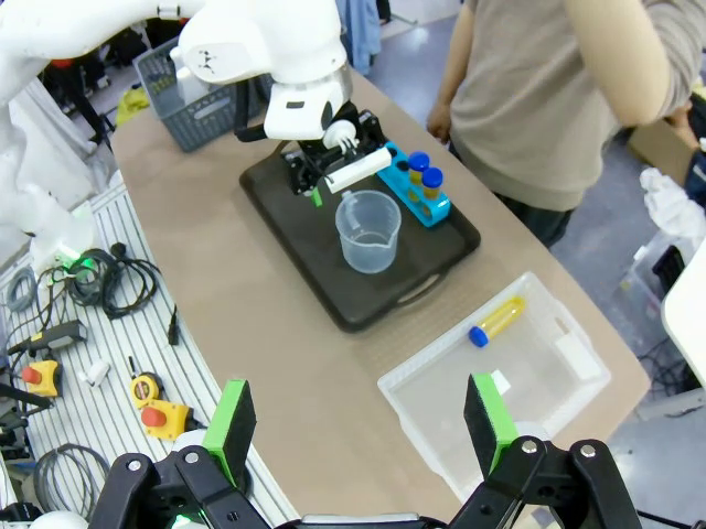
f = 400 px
The distance between the lens and the point at column 222, row 143 is 32.1 inches.
The distance from the camera to the point at column 309, row 122 comes out to 15.6 inches.
When the point at column 580, row 63 and the point at column 661, row 386 are compared by distance to the camera, the closer is the point at column 580, row 63.
Between the point at column 222, row 143 and the point at column 580, row 63, the distance is 28.2 inches.
